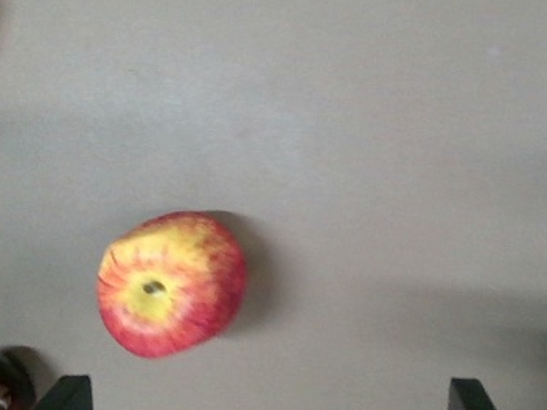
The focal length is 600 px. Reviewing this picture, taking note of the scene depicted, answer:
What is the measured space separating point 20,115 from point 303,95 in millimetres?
175

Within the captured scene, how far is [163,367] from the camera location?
36.3 cm

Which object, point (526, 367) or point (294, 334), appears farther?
point (294, 334)

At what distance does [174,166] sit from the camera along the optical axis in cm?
34.8

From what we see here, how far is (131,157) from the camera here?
0.354m

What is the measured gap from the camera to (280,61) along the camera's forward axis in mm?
327

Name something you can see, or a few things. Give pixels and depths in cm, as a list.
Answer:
- streaked red-and-yellow apple (171, 284): 29.1 cm

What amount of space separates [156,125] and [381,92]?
12.9cm

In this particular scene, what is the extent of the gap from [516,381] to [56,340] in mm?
269

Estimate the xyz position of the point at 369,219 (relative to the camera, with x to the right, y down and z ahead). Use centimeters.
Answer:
(5.2, 0.8, 32.3)

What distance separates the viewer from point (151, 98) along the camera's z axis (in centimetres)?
34.7

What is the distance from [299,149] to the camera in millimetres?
329

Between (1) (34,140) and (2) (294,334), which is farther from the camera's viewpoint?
(1) (34,140)

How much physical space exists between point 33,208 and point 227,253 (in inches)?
5.55

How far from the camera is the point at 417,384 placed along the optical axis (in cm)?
32.5

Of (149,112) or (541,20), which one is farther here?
(149,112)

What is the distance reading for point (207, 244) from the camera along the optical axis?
29.8 centimetres

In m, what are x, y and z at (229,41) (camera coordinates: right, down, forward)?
(-0.024, -0.091, 0.333)
